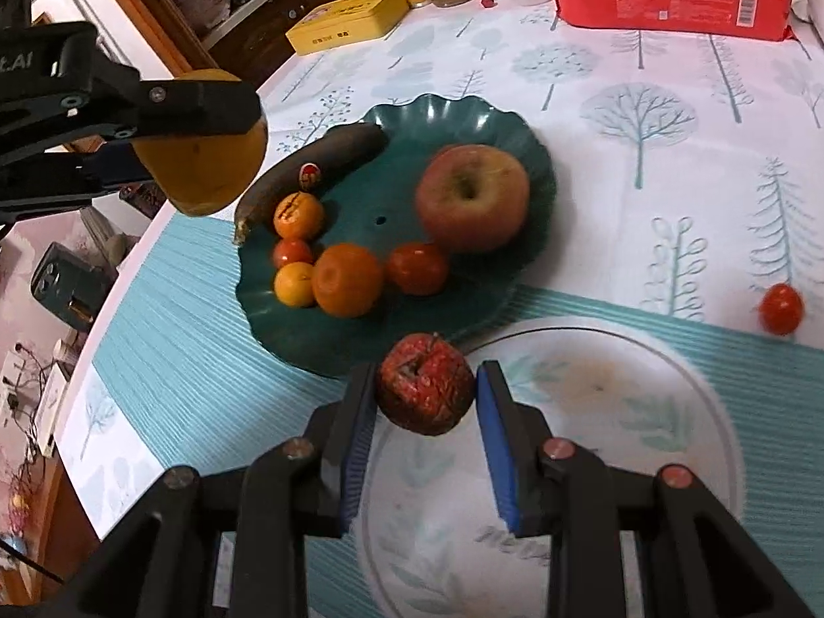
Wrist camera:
distance from camera to the plate (inches): 11
the shrivelled apple grip opening (inches): 1
depth to the shrivelled apple (inches): 4
point-to-point distance the plate at (491, 124)–the shrivelled apple at (423, 385) (inches): 9
